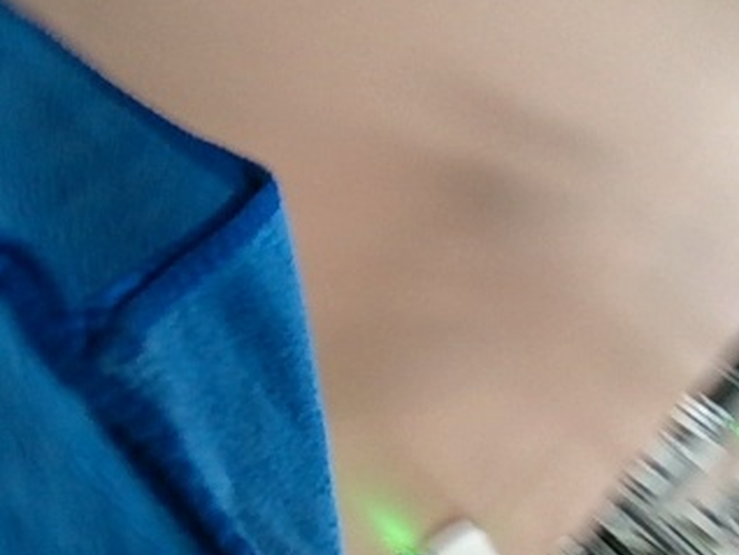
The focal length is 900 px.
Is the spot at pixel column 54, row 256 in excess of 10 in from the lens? No.
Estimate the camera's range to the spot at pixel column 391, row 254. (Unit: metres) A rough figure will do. Approx. 0.73 m.
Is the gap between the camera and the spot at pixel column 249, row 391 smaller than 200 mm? Yes.
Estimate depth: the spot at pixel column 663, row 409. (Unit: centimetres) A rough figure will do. Approx. 164 cm.
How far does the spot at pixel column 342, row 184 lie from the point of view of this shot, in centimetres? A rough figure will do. Approx. 64 cm.
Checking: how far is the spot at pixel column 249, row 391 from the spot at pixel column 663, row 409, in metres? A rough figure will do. Approx. 1.61 m.
